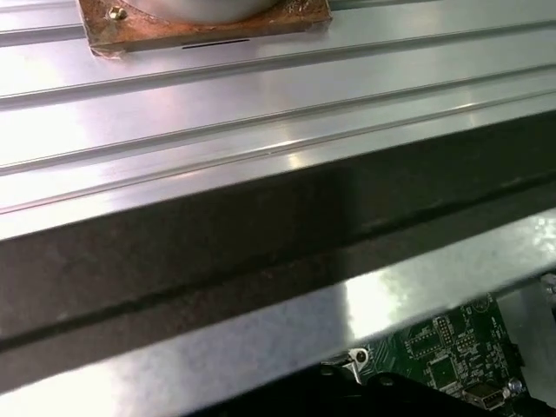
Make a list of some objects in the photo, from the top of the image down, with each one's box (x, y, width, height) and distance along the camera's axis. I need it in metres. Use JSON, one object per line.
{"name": "copper plate", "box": [78, 0, 254, 56], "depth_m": 0.204}
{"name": "green circuit board", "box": [361, 295, 162, 103], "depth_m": 0.198}

